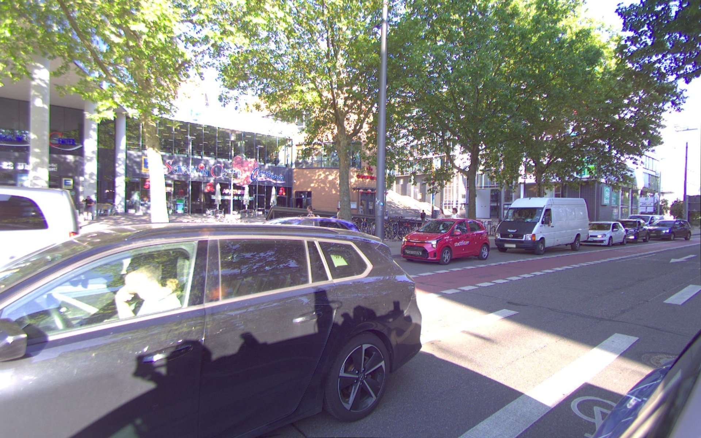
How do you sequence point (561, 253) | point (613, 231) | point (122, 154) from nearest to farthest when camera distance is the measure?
1. point (561, 253)
2. point (613, 231)
3. point (122, 154)

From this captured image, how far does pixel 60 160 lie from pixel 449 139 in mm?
30274

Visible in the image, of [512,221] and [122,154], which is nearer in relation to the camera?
[512,221]

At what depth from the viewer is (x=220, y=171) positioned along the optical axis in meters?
40.9

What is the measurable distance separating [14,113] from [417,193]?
65.4 m

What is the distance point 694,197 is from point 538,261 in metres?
58.4

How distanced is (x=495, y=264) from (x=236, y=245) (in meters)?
10.6

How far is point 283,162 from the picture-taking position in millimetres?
47760

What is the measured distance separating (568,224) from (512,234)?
11.6 feet

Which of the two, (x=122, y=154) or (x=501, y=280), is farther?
(x=122, y=154)

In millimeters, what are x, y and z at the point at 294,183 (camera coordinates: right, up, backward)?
(-6537, 3943, -46466)

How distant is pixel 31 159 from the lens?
64.6 feet

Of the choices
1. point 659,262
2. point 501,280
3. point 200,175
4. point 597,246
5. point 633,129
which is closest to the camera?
point 501,280

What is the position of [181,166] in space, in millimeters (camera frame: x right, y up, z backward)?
(-17400, 4891, -38407)

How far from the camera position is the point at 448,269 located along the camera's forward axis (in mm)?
10268

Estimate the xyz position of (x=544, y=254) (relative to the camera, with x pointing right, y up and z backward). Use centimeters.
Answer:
(811, -155, -1476)

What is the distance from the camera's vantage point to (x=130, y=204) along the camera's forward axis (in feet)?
117

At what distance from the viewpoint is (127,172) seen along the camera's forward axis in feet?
116

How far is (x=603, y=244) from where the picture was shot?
70.4ft

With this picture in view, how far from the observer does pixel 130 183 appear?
117 ft

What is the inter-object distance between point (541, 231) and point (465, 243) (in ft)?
17.1

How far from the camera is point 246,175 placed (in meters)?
42.9

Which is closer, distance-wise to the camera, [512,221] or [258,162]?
[512,221]
